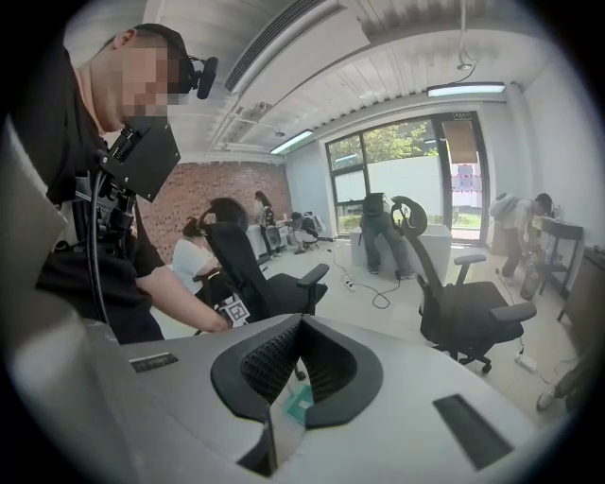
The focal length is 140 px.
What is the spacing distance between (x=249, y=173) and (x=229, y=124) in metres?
2.184

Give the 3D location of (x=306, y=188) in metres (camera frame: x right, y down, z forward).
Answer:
(0.328, -2.007, 5.357)

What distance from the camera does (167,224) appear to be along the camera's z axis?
116.01 inches

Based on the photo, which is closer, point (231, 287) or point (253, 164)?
point (231, 287)

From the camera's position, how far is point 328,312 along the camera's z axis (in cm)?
183.4

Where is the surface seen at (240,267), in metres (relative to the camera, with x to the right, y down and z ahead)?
(-0.307, 0.144, 0.718)

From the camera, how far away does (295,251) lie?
4.589m

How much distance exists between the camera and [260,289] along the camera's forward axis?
786 millimetres

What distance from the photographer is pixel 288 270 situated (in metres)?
3.390

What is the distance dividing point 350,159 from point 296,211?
2975mm

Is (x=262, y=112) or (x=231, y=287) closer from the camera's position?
(x=231, y=287)

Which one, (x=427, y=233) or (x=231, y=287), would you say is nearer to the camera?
(x=231, y=287)

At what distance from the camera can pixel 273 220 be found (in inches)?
156.66

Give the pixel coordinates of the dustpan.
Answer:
[297, 406]

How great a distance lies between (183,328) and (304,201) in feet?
17.573

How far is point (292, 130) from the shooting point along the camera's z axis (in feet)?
12.969

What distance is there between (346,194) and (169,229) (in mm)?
5536

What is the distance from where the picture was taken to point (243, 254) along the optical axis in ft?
2.161
